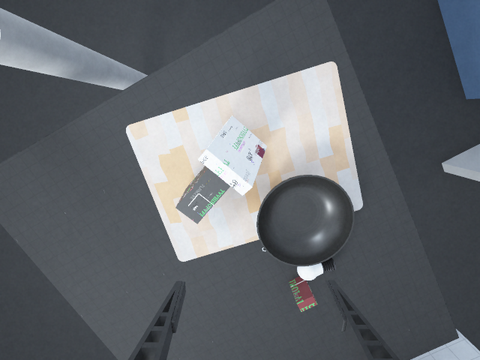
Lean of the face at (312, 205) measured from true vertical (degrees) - 89°
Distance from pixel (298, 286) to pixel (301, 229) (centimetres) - 12 cm
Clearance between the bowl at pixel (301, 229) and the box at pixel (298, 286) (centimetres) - 5 cm
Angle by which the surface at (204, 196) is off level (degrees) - 0°
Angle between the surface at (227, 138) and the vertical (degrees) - 26°
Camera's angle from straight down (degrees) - 15°
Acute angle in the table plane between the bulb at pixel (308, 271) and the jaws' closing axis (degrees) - 12°
